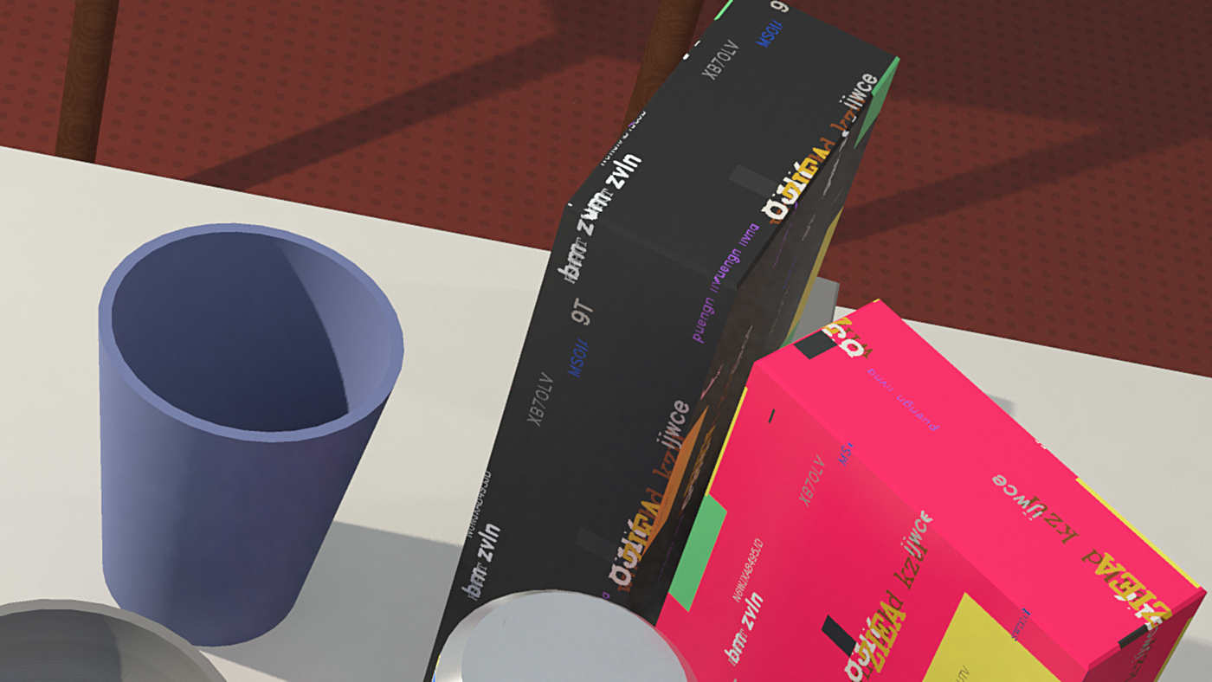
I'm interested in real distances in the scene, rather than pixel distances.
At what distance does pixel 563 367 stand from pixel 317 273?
10.2 cm

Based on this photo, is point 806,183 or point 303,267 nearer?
point 806,183

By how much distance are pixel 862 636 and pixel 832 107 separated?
12.3 cm

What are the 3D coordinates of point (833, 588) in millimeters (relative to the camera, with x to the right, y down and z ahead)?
(45, 49, 605)

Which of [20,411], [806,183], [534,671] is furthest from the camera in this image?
[20,411]

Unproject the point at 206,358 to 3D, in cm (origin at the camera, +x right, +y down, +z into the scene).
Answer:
(-9.8, 0.4, 74.1)

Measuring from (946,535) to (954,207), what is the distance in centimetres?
183.5

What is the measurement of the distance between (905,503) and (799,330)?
0.801 feet

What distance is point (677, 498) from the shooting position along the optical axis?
2.223 feet

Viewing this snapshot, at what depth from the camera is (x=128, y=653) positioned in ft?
2.313

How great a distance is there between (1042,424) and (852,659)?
270 mm

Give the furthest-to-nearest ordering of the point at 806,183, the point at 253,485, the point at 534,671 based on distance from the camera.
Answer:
the point at 253,485 > the point at 806,183 > the point at 534,671

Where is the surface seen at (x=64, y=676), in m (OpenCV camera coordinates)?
(-0.126, 0.078, 0.706)

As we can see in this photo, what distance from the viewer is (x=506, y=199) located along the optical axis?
2.276 metres

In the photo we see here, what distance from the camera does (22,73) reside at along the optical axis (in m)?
2.252

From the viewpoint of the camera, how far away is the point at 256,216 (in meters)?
0.851

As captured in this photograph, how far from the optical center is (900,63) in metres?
2.510

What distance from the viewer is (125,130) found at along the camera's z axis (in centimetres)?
223.3

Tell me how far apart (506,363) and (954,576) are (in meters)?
0.274

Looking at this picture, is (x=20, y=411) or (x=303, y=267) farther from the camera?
(x=20, y=411)

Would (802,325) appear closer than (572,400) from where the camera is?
No

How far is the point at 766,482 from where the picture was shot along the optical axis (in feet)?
1.996

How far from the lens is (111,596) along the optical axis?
74.3 cm
